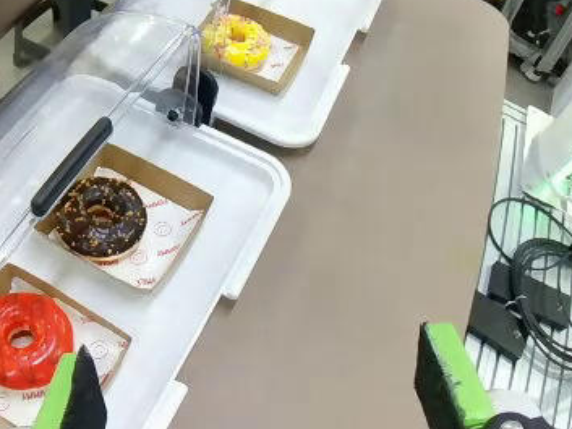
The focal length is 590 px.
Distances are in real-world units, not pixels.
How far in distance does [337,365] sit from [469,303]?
0.609 feet

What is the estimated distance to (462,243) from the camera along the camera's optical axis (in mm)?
701

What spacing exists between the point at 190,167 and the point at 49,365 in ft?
0.90

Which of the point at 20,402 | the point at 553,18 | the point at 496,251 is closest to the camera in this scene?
the point at 20,402

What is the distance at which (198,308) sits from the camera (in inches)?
21.87

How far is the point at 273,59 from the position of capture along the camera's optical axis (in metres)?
0.77

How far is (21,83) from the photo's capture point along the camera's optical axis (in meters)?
0.63

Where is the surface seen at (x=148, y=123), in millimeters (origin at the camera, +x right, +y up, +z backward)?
(-156, 103, -651)

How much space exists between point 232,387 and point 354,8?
0.62 m

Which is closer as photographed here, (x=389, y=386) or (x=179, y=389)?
(x=179, y=389)

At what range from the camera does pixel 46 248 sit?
0.54m

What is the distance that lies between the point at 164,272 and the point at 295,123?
0.870 feet

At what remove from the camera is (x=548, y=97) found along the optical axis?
2.54m

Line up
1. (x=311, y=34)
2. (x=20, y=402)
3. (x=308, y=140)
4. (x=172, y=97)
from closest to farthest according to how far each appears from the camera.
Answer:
(x=20, y=402) < (x=172, y=97) < (x=308, y=140) < (x=311, y=34)

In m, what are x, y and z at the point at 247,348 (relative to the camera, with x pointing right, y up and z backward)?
(-0.036, -0.130, -0.558)

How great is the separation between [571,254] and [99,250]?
0.77 meters

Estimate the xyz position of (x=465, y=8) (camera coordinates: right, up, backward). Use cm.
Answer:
(33.3, 36.3, -98.6)

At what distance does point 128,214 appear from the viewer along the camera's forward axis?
0.57 m

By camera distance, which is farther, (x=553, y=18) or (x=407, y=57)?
(x=553, y=18)

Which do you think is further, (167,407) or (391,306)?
(391,306)

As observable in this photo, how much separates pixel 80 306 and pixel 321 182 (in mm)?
319

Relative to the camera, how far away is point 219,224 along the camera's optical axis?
613mm

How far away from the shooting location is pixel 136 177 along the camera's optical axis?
1.987 feet
